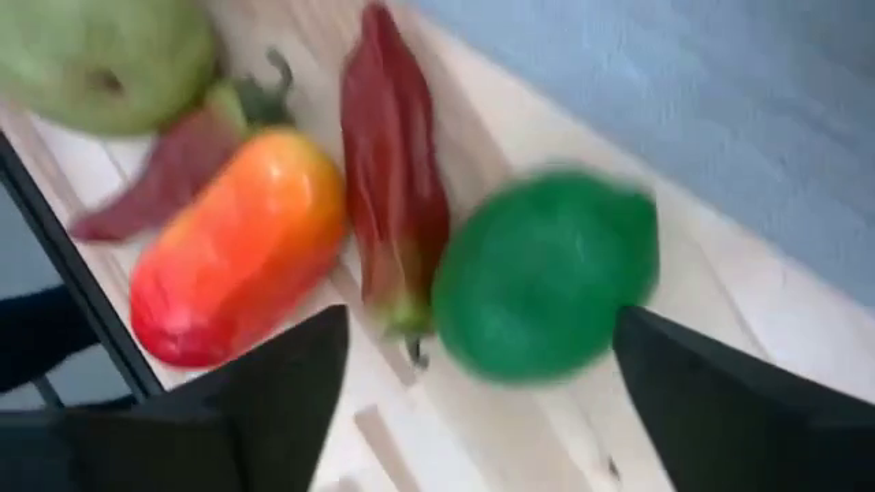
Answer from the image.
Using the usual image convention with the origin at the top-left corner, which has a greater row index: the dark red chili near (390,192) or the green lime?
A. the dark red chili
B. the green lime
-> B. the green lime
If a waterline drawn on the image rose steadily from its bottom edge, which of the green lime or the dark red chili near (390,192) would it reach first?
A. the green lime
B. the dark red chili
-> A. the green lime
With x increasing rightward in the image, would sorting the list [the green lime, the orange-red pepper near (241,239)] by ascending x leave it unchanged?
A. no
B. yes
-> A. no
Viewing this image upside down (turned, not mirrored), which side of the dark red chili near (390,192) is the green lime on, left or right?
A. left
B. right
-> A. left
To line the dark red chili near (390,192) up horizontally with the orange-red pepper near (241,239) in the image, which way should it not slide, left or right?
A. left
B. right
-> B. right
